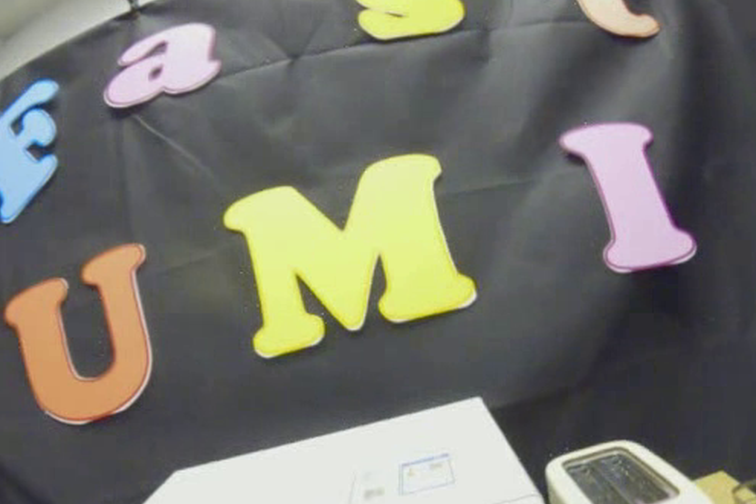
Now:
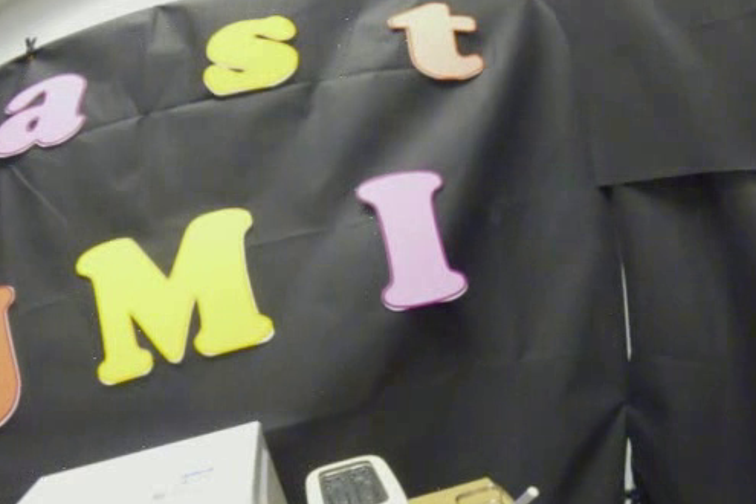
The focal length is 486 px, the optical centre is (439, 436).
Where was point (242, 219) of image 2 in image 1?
[428, 166]
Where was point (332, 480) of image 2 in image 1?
[580, 471]
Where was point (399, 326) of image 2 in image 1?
[621, 291]
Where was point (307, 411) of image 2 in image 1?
[519, 390]
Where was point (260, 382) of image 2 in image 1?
[458, 355]
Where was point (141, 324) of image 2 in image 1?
[309, 284]
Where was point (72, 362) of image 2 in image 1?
[219, 332]
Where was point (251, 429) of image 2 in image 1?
[475, 408]
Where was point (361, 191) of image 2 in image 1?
[565, 140]
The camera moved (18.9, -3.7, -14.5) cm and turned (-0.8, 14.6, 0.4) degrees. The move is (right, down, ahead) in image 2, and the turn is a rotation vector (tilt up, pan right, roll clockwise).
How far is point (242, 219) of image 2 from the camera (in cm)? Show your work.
Match in image 1: (428, 166)
Lens distortion: too large to triangulate
Depth ~ 79.4 cm
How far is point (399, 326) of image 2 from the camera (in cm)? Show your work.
Match in image 1: (621, 291)
Lens distortion: too large to triangulate
Depth ~ 92.4 cm
